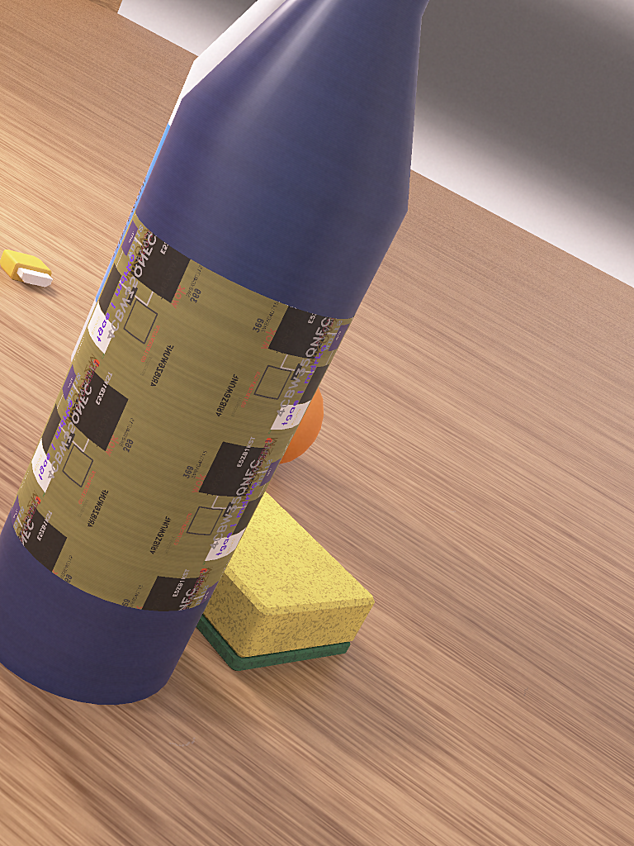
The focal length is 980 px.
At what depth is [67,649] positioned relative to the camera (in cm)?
31.5

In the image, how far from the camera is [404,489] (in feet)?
2.14

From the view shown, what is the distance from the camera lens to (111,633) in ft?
1.03

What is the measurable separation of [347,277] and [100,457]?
0.09 m

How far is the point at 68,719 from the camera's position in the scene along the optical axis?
31.4cm

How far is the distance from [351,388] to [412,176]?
12.566 feet

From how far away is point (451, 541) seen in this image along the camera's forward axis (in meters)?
0.61

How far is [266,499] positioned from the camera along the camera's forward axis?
45.9 centimetres

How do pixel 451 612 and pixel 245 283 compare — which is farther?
pixel 451 612

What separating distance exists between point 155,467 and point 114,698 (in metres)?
0.09

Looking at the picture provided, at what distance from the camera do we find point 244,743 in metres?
0.34

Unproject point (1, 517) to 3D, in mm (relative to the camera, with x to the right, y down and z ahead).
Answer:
(-129, 39, 400)

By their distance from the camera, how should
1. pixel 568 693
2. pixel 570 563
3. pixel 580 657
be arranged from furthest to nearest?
pixel 570 563 → pixel 580 657 → pixel 568 693

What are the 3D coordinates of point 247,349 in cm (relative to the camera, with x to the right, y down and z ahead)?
(-2.0, -2.1, 28.2)

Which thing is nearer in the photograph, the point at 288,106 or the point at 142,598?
the point at 288,106

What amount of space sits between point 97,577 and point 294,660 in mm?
123

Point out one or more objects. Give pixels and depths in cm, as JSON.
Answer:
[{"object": "plug", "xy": [26, 268], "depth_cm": 66.8}]

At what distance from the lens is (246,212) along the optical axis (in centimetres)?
26.9
